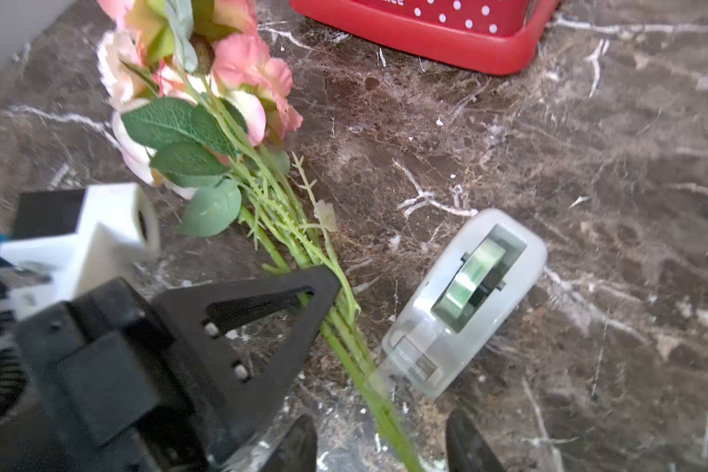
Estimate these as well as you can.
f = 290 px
If the grey-white oblong tape dispenser and the bouquet swapped places, which way would the bouquet have to move across the image, right or left?
right
From the camera's angle, does the grey-white oblong tape dispenser head right if it's pushed away from the bouquet?
yes
